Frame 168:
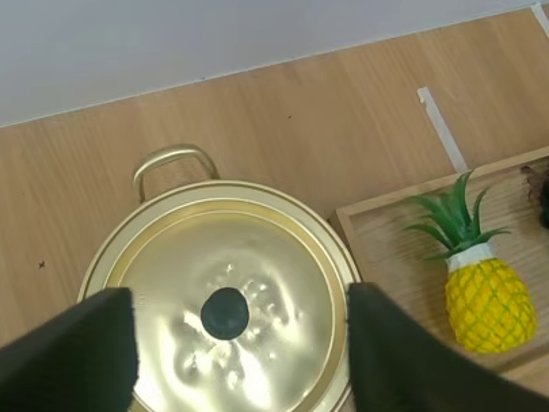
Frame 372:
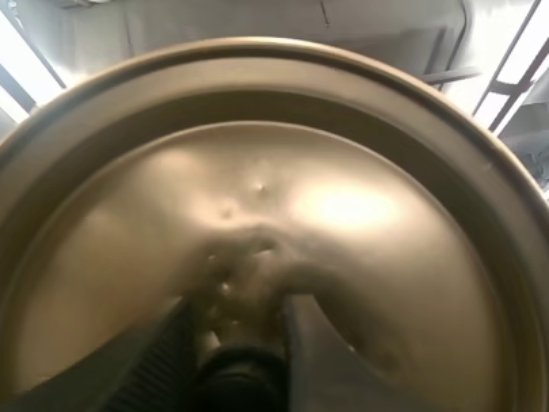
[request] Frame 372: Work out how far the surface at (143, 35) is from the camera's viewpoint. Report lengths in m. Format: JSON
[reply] {"estimate_m": 2.191}
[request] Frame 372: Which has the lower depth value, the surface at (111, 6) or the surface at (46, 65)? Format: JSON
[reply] {"estimate": "surface at (46, 65)"}
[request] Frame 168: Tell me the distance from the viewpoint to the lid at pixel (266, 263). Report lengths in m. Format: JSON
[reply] {"estimate_m": 0.329}
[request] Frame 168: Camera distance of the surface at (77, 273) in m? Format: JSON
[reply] {"estimate_m": 0.388}
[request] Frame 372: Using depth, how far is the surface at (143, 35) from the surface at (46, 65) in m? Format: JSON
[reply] {"estimate_m": 0.541}
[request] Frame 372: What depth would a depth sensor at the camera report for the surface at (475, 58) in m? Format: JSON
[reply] {"estimate_m": 2.380}
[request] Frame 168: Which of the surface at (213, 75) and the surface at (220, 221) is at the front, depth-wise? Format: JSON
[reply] {"estimate": "surface at (220, 221)"}
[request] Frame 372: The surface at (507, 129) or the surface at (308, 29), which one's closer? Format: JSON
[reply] {"estimate": "surface at (308, 29)"}
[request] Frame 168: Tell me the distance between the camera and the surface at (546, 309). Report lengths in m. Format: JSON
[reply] {"estimate_m": 0.406}
